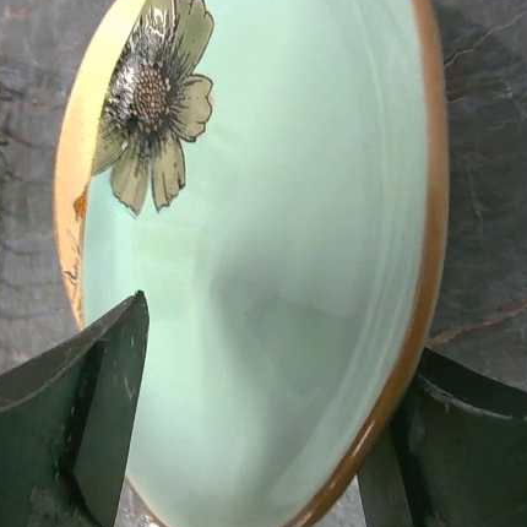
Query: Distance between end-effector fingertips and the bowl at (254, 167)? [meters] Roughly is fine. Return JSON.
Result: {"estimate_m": 0.05}
